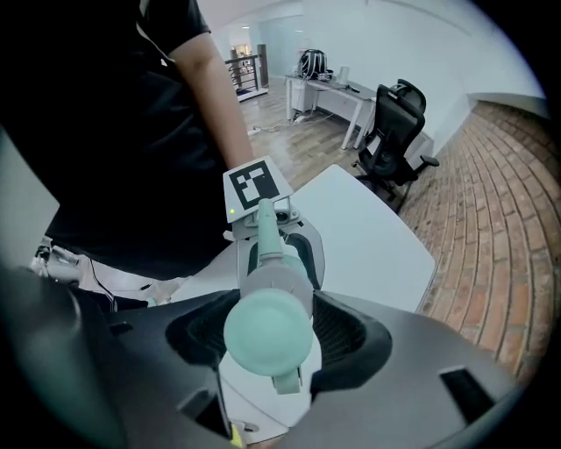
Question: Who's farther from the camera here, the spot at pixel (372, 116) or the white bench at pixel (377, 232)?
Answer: the spot at pixel (372, 116)

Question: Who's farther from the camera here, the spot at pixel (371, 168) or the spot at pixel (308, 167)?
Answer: the spot at pixel (308, 167)

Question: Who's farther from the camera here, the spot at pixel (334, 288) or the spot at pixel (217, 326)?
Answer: the spot at pixel (334, 288)

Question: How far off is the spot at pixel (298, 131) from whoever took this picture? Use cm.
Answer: roughly 175.0 cm

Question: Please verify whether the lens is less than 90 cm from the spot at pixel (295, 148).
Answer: nope

